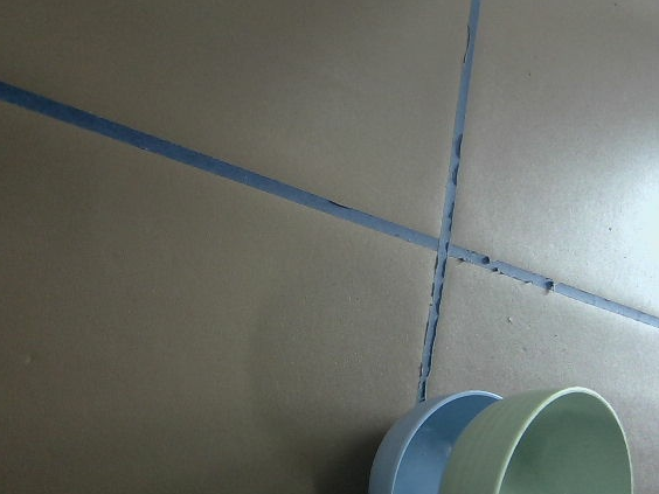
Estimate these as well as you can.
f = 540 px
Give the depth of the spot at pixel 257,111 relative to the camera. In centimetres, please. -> 36.6 cm
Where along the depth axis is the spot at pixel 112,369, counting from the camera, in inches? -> 11.9 in
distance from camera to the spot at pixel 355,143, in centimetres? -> 40.1 cm
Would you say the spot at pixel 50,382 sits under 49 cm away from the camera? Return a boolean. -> true
